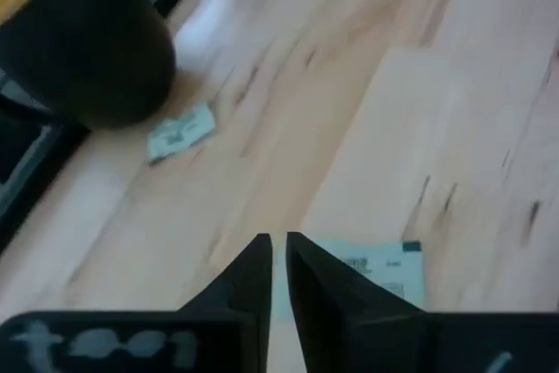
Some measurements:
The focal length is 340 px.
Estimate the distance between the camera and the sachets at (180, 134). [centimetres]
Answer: 22.7 centimeters.
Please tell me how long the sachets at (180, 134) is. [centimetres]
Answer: 5.1 centimeters.
